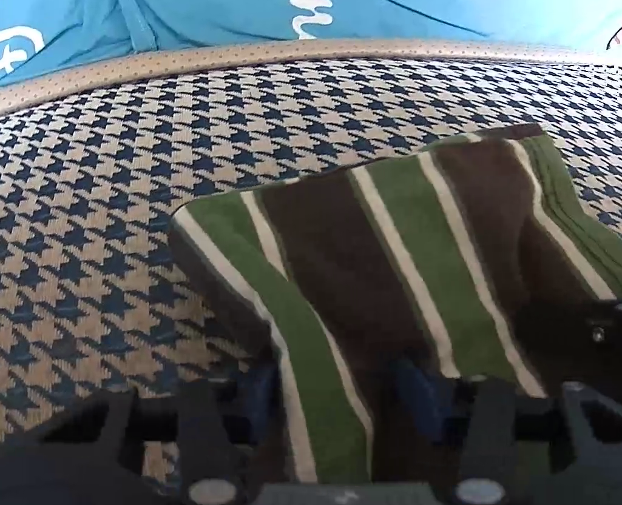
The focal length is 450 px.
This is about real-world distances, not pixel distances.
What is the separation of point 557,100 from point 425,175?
26.9 centimetres

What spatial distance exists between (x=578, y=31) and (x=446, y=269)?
1.570ft

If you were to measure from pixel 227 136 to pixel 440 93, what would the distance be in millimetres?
175

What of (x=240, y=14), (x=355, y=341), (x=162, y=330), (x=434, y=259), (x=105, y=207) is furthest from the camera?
(x=240, y=14)

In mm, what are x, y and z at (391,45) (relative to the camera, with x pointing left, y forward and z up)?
(-72, 389, 194)

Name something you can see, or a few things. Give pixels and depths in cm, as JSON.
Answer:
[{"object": "garment", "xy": [397, 248], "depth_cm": 16.4}, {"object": "sofa seat", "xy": [33, 260], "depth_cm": 21.1}]

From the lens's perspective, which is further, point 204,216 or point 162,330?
point 162,330

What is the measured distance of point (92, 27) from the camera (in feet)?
1.06

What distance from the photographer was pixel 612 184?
11.01 inches

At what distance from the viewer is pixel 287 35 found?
1.246ft

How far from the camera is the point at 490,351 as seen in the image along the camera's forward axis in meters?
0.15

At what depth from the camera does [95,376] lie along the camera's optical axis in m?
0.17

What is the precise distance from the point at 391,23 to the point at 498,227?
30.3 cm

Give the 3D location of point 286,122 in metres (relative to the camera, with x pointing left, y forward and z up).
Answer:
(0.017, 0.295, 0.087)

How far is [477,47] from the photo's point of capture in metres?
0.40

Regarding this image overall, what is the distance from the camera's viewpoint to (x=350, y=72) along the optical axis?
34.9 centimetres

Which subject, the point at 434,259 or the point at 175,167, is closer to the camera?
the point at 434,259

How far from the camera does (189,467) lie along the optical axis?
0.07 meters
